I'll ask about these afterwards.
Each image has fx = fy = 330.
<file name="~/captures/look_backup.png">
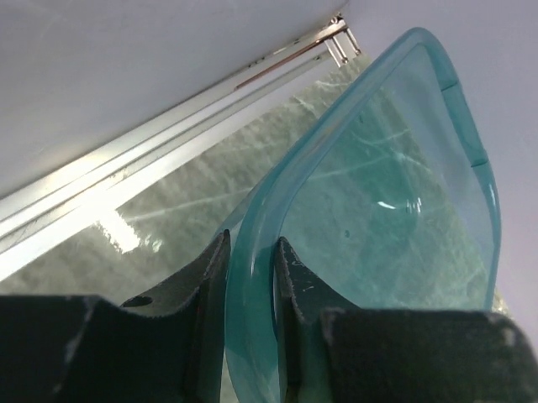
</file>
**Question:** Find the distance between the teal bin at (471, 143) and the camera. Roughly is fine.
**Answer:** About 39 cm

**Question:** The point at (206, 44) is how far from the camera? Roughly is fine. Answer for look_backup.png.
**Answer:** About 21 cm

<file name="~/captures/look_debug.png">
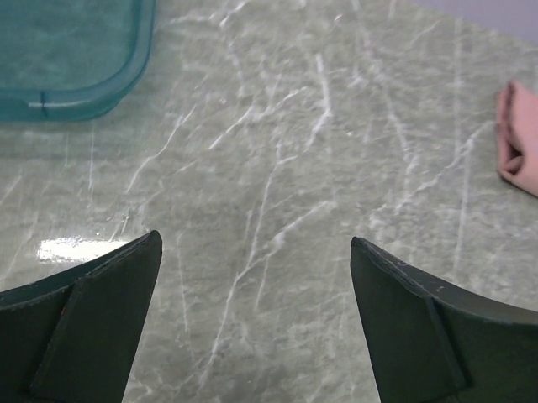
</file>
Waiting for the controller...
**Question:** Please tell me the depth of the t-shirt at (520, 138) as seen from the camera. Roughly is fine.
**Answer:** About 53 cm

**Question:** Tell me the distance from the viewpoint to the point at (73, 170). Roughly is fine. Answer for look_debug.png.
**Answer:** About 32 cm

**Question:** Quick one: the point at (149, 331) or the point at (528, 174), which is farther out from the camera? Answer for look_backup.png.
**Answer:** The point at (528, 174)

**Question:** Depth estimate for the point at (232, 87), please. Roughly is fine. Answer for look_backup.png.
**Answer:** About 32 cm

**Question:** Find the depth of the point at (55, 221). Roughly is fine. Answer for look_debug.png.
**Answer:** About 31 cm

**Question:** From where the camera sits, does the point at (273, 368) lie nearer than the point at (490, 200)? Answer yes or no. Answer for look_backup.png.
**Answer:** Yes

